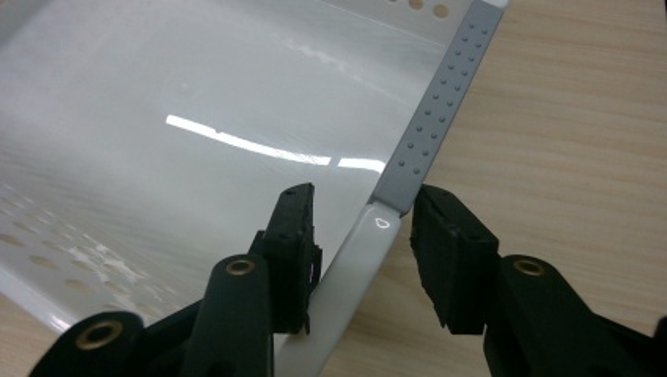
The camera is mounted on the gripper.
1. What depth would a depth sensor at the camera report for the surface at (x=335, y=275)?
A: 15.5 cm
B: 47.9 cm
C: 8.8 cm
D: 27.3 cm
C
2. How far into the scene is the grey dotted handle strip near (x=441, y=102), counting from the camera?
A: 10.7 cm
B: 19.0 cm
A
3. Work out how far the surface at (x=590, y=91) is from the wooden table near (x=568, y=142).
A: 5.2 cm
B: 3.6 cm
B
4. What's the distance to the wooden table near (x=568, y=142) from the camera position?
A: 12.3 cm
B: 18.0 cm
B
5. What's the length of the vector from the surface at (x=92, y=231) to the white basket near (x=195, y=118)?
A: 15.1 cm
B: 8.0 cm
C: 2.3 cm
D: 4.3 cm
B
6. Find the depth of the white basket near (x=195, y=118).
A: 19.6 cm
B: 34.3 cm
A
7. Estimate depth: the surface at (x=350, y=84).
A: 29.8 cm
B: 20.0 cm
B
